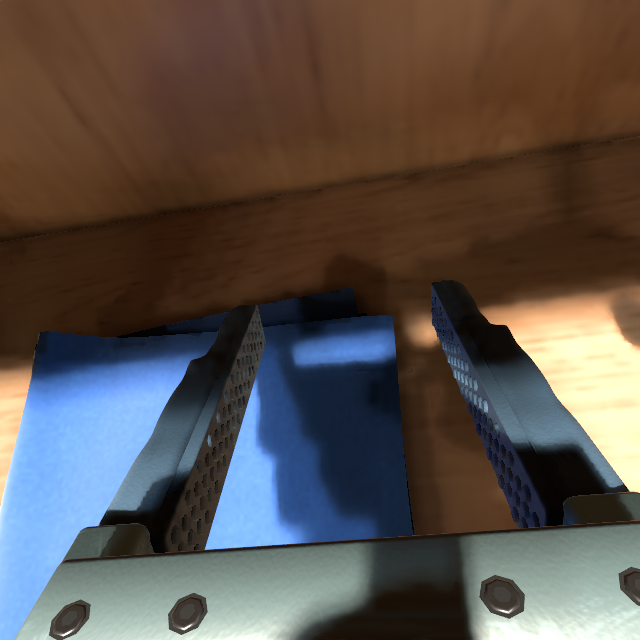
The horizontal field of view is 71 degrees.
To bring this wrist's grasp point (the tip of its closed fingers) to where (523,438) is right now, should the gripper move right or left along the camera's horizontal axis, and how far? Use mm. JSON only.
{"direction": "right", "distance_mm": 30}

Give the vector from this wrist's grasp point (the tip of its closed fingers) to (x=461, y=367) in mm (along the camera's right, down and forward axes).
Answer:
(29, 15, -47)

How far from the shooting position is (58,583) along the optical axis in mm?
61

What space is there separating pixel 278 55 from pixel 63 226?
7.10 inches

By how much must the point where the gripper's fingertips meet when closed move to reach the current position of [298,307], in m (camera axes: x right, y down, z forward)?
(-0.020, -0.003, 0.045)

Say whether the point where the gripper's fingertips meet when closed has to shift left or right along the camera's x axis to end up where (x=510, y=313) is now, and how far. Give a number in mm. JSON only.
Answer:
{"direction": "right", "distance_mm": 80}

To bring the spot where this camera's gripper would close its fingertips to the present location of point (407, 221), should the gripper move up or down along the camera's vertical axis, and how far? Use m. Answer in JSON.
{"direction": "up", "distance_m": 0.052}

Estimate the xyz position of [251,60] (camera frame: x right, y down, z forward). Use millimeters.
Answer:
(-32, -120, 208)

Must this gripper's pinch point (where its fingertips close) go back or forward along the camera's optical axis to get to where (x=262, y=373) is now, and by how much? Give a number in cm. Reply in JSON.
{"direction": "forward", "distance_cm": 2.6}

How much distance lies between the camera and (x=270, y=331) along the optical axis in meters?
0.201

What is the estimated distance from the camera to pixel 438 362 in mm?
204

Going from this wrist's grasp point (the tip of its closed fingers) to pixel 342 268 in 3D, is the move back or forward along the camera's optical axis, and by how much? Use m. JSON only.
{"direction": "forward", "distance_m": 0.072}

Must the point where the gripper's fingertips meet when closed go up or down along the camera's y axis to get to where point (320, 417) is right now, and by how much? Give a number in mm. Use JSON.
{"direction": "down", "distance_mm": 41}

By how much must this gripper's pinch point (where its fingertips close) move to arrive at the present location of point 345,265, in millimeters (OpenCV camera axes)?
(4, -27, 73)

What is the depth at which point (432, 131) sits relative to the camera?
0.245 meters

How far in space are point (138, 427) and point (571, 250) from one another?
21.9 cm

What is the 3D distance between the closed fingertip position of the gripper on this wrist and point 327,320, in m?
0.031

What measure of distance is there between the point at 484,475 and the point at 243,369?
0.107m

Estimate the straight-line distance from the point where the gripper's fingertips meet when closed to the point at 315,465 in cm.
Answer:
5.9

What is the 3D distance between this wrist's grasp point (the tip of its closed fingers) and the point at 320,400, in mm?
39
